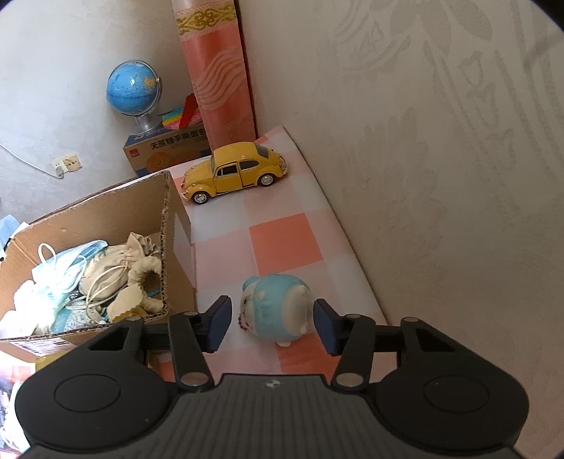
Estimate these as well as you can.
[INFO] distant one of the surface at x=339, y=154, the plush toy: the surface at x=339, y=154
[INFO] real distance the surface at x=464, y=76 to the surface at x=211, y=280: 8.7 inches
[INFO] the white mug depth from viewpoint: not in the image
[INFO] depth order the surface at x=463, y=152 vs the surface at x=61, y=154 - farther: the surface at x=61, y=154
